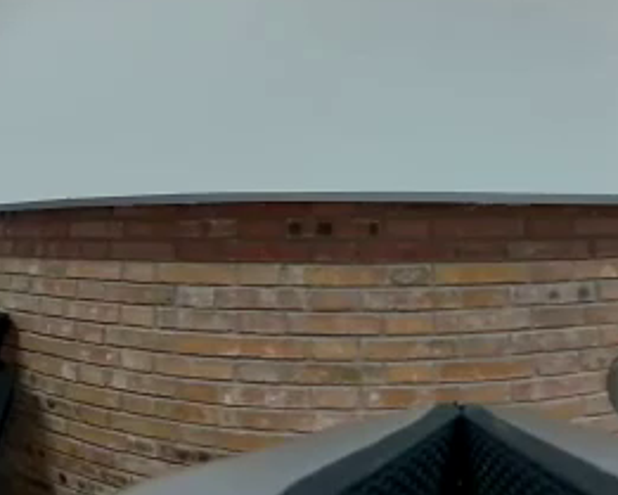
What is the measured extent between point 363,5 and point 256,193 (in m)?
0.548

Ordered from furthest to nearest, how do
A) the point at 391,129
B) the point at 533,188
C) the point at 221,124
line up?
the point at 221,124
the point at 391,129
the point at 533,188

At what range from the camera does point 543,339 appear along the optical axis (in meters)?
0.721

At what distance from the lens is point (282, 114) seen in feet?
2.719

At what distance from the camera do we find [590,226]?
0.715 metres

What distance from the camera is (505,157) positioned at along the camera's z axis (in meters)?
0.674

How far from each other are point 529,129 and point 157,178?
883mm

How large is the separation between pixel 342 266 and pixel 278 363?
287 mm

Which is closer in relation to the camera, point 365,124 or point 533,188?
point 533,188

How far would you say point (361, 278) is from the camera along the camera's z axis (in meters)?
0.871

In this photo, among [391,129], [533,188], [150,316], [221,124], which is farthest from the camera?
[150,316]

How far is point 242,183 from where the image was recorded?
831mm

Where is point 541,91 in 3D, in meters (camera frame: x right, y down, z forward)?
(0.517, -0.379, 0.667)

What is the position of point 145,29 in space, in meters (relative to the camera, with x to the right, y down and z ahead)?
(-0.523, -0.615, 1.005)

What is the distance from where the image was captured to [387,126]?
75.7cm

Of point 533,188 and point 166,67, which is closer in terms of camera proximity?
point 533,188

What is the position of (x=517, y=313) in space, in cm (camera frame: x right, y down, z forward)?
(48.5, 17.0, 74.9)

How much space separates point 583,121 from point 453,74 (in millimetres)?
338

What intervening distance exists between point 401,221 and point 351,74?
1.228 feet

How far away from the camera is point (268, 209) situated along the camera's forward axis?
96.2 centimetres

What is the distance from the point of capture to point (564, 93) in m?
0.650

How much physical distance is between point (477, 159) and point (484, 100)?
0.502ft
